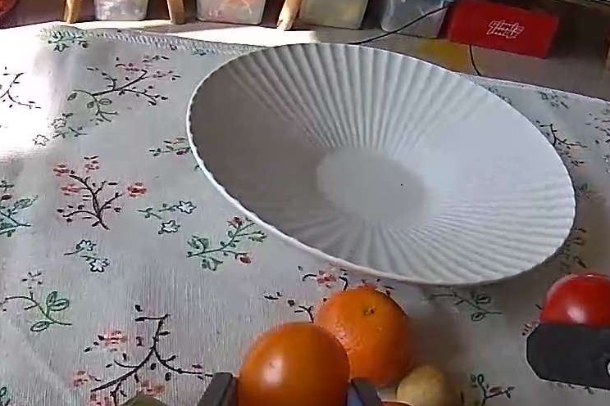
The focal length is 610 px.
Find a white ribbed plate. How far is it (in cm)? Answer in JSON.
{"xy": [379, 172], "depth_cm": 35.5}
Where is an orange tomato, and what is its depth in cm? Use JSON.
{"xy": [293, 397], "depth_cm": 14.3}
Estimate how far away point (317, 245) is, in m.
0.256
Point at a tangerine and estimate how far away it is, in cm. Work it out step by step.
Location: (369, 333)
Opposite edges: (342, 290), (400, 379)
Span in the image = √((400 - 342)² + (379 - 290)²) = 106 px
Physical span ≈ 4.3 cm
Depth = focal length · physical span / span in the image = 610 · 4.3 / 106 = 24.7 cm
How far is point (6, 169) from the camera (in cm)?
31.1
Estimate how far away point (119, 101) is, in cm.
37.4
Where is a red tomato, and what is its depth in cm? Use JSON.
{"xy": [587, 301], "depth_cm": 17.7}
